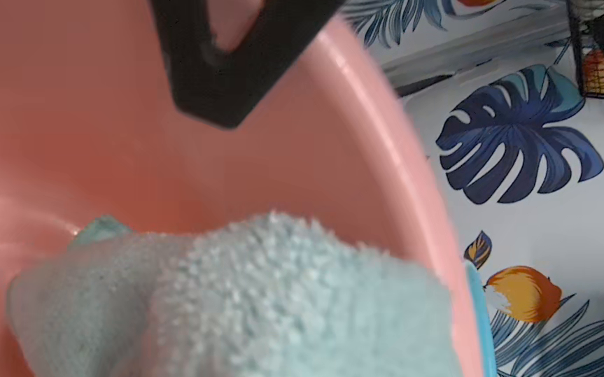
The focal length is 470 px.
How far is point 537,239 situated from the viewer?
700 millimetres

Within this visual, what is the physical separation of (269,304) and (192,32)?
53 millimetres

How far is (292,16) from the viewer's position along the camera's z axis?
0.276 ft

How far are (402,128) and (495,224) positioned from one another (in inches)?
27.05

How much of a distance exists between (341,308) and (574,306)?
0.683 m

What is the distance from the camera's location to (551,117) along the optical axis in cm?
77.0

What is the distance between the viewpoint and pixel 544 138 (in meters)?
0.762

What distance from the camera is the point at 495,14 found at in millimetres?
819

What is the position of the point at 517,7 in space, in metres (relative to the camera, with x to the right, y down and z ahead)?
(0.324, -0.252, 0.803)

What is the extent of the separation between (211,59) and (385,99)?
37 millimetres

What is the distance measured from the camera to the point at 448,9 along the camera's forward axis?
0.823m

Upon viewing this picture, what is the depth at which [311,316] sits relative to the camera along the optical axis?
0.190ft

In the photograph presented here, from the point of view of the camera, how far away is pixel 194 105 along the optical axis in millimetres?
100

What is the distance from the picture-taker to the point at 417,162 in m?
0.104

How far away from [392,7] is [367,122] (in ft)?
2.571

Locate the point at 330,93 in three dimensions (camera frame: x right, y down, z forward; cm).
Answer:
(0.5, -1.8, 10.1)

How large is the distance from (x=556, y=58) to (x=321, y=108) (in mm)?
823

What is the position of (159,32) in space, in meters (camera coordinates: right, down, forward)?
(-0.027, -0.026, 0.088)
